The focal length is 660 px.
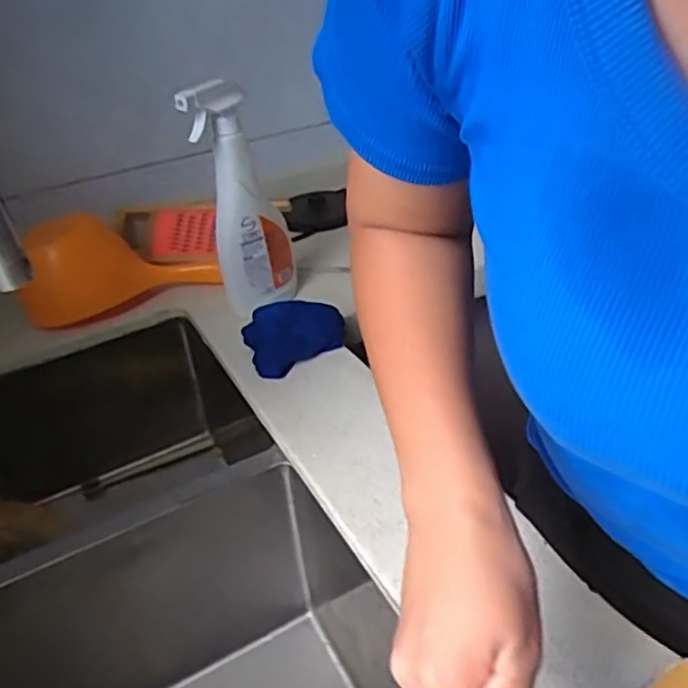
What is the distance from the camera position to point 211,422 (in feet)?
3.083

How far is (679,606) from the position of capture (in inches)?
14.32

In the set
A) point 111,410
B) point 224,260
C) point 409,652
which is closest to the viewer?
point 409,652

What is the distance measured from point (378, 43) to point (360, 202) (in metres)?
0.100

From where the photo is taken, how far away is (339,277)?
88.5 centimetres

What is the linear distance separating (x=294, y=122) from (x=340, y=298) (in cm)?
37.4

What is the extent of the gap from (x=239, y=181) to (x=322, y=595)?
0.445 m

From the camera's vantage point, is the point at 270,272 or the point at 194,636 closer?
the point at 194,636

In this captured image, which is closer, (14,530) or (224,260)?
(14,530)

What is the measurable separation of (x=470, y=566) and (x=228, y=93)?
573 millimetres

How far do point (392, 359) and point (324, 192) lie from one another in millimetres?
769

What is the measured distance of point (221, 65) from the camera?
3.271 ft

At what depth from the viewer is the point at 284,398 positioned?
660mm

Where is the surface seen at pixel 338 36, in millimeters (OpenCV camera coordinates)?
(-2, -147, 315)

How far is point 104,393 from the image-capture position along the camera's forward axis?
1021mm

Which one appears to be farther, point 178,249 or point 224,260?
point 178,249

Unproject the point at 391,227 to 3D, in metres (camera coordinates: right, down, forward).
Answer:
(0.027, -0.067, 0.378)

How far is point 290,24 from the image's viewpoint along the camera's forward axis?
3.454ft

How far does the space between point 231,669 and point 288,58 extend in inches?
34.65

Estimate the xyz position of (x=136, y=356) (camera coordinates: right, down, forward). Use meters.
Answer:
(-0.336, 0.020, 1.069)

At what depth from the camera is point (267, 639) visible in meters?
0.661

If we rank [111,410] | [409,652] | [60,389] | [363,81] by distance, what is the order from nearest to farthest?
[409,652] → [363,81] → [60,389] → [111,410]

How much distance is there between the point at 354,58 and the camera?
31.1 centimetres
